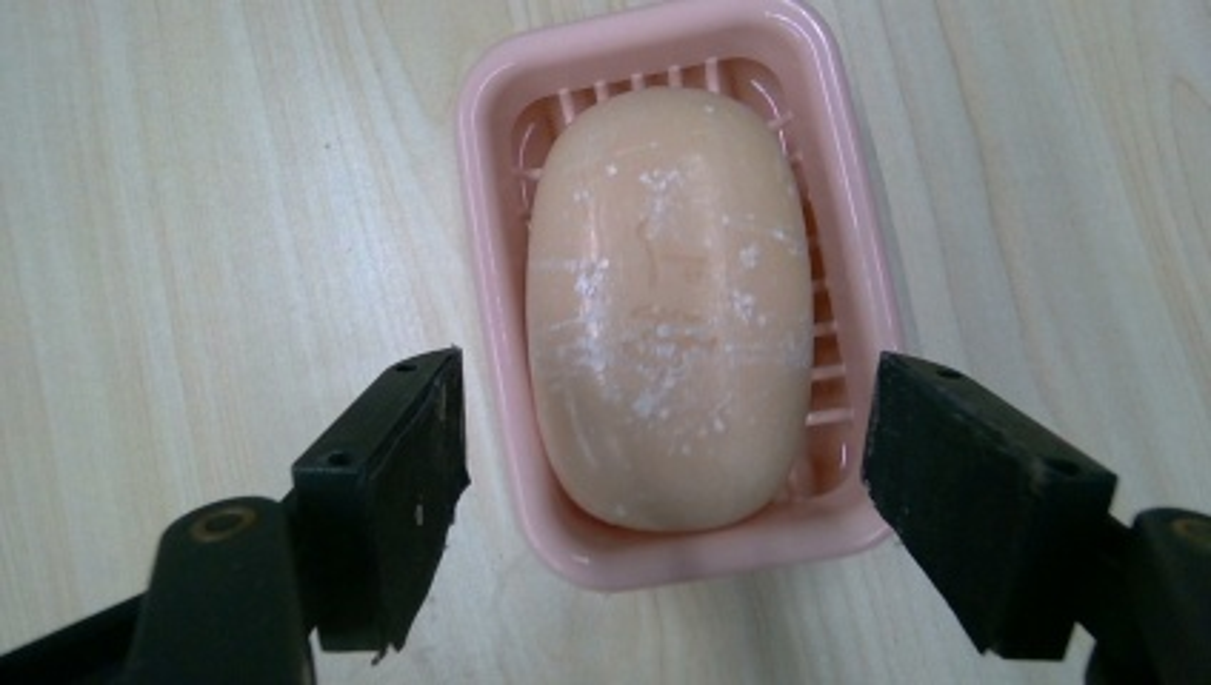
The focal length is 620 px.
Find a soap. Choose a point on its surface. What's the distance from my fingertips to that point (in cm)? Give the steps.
Where the fingertips would meet: pixel (653, 378), depth: about 11.2 cm
Soap: pixel (664, 306), depth: about 11.7 cm
Ahead = object depth - fingertip depth = 11.7 - 11.2 = 0.5 cm
Right of the fingertips: about 0.2 cm
Down from the fingertips: about -1.3 cm
Distance = sqrt(ahead^2 + right^2 + down^2) = sqrt(0.5^2 + 0.2^2 + (-1.3)^2) = 1.4 cm
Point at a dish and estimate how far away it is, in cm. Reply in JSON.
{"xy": [492, 215], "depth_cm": 13.2}
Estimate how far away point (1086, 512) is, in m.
0.063
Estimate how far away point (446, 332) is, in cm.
16.6
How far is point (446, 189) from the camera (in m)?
0.168
